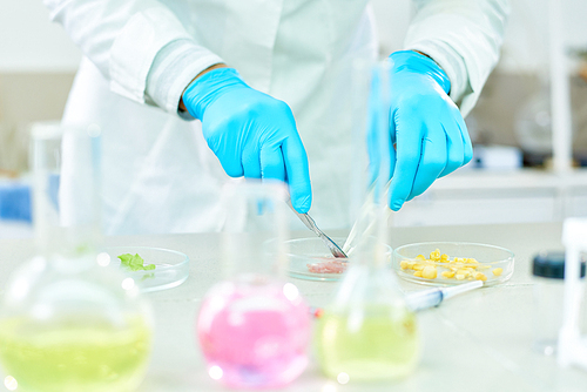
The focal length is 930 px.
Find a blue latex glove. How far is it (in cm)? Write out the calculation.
Position in the image: (422, 127)
Endpoints: (420, 54), (422, 193)
Size in pixels = √((422 - 420)² + (193 - 54)²) = 139 px
Real size ≈ 14.0 cm
Depth = focal length · real size / size in pixels = 930 · 14.0 / 139 = 93.7 cm
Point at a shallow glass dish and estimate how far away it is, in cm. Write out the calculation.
Position in the image: (460, 268)
Endpoints: (392, 261), (513, 264)
Size in pixels = √((513 - 392)² + (264 - 261)²) = 121 px
Real size ≈ 11.0 cm
Depth = focal length · real size / size in pixels = 930 · 11.0 / 121 = 84.5 cm
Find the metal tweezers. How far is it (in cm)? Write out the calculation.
Position in the image: (318, 232)
Endpoints: (288, 201), (346, 257)
Size in pixels = √((346 - 288)² + (257 - 201)²) = 81 px
Real size ≈ 7.6 cm
Depth = focal length · real size / size in pixels = 930 · 7.6 / 81 = 87.3 cm
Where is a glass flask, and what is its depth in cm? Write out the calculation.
Position in the image: (369, 277)
Endpoints: (366, 380), (373, 66)
Size in pixels = √((373 - 366)² + (380 - 66)²) = 314 px
Real size ≈ 20.5 cm
Depth = focal length · real size / size in pixels = 930 · 20.5 / 314 = 60.7 cm
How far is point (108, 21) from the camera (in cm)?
107.8
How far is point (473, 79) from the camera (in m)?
1.099
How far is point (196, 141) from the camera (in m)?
1.277
